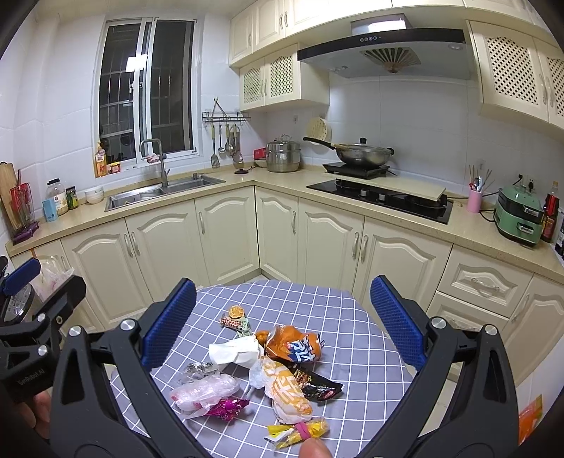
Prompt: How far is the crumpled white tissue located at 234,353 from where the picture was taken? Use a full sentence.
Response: The camera is separated from the crumpled white tissue located at 234,353 by 11.7 inches.

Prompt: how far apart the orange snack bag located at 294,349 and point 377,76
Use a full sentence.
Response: A string stretched from the orange snack bag located at 294,349 to point 377,76 would measure 59.8 inches.

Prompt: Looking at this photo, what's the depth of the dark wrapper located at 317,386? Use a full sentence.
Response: From the viewpoint of this photo, the dark wrapper located at 317,386 is 10.6 inches away.

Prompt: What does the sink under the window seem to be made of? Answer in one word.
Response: Metal

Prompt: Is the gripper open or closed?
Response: The gripper is open, with its fingers spread apart.

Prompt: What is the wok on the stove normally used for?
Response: It is used for cooking food, such as stir-frying.

